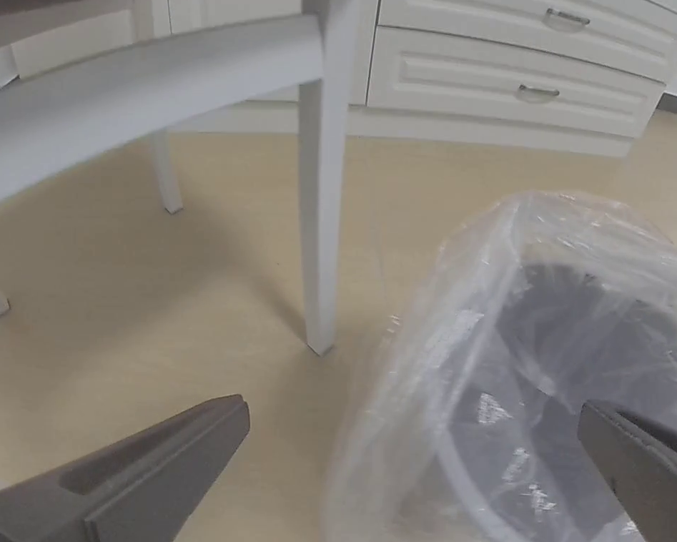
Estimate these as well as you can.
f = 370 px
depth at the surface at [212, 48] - 15 cm
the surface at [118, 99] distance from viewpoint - 14 cm
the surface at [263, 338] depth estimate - 49 cm
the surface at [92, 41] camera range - 61 cm
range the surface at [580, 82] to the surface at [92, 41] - 108 cm
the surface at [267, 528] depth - 34 cm
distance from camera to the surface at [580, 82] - 68 cm
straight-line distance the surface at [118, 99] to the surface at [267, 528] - 39 cm
